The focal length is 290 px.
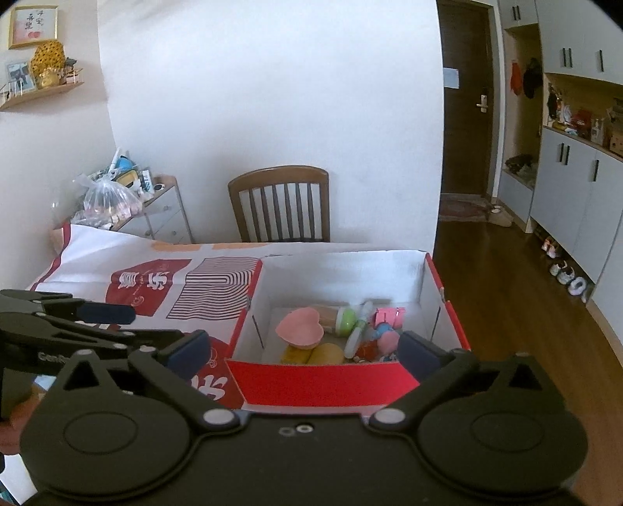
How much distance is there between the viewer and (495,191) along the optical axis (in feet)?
8.057

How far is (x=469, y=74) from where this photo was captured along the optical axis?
2.001m

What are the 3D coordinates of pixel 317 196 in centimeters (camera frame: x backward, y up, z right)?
(-129.4, 31.8, 5.5)

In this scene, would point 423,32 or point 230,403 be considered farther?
point 423,32

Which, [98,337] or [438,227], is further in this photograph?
[438,227]

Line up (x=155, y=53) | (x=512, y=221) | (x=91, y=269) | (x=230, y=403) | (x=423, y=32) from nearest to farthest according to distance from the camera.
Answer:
(x=230, y=403)
(x=91, y=269)
(x=423, y=32)
(x=155, y=53)
(x=512, y=221)

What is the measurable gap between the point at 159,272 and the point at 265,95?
2.889 feet

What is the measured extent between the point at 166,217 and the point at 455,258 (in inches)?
72.36

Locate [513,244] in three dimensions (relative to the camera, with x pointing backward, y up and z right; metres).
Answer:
(-1.930, 0.177, 1.707)

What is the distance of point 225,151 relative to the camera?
48.60 inches

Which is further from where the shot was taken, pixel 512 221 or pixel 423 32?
pixel 512 221

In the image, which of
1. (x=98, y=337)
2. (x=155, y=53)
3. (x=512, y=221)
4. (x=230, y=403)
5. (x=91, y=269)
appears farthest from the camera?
(x=512, y=221)

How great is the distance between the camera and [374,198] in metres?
1.290

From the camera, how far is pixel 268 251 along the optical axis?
27.19 inches

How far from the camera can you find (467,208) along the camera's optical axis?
95.74 inches

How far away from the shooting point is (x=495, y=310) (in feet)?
4.624

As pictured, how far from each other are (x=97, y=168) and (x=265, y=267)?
1.251 m

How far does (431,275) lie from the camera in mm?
405

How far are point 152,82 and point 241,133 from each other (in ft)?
1.835

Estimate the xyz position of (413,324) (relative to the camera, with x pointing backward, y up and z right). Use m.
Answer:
(-0.452, -0.096, 0.180)

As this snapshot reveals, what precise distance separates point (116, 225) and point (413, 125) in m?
1.274

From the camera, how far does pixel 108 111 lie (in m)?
1.112

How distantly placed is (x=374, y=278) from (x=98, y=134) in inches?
58.13
